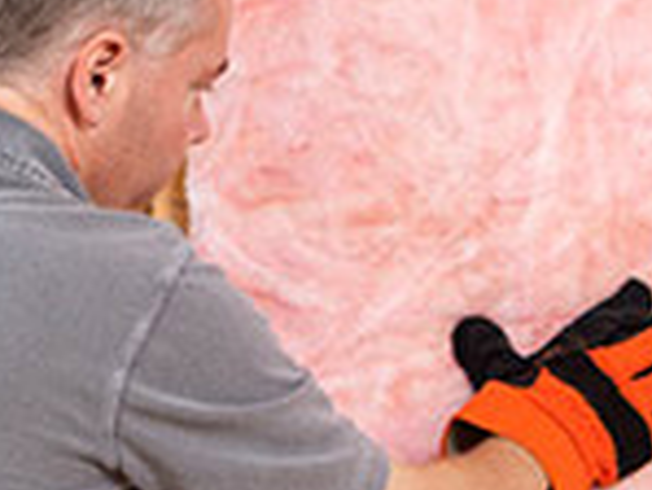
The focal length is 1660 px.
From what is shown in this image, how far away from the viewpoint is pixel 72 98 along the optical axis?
138 centimetres

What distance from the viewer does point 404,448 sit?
183 centimetres

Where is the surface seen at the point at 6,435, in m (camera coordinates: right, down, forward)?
(-0.22, 0.14, 1.24)

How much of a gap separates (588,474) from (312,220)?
0.44 meters

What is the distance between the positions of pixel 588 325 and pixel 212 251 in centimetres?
42

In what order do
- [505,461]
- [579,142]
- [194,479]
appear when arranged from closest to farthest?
1. [194,479]
2. [505,461]
3. [579,142]

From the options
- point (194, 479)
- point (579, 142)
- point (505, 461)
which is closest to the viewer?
point (194, 479)

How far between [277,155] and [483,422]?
0.42 meters

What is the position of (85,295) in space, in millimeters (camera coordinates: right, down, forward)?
(-170, 36, 1240)

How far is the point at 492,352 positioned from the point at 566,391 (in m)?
0.15

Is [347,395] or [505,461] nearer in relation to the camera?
[505,461]

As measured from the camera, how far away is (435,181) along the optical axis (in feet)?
5.99

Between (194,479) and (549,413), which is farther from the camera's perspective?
(549,413)

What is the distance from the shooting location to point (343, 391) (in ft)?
6.03

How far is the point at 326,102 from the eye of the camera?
1834 mm

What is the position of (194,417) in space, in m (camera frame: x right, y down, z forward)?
(-0.09, 0.13, 1.26)

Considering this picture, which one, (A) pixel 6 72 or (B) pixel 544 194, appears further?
(B) pixel 544 194

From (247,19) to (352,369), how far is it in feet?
1.31

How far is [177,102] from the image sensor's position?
4.72ft

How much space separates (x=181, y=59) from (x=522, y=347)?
58cm

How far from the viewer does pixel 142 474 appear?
128cm

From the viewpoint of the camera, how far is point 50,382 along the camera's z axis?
1235 mm

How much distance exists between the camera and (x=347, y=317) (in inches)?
72.5
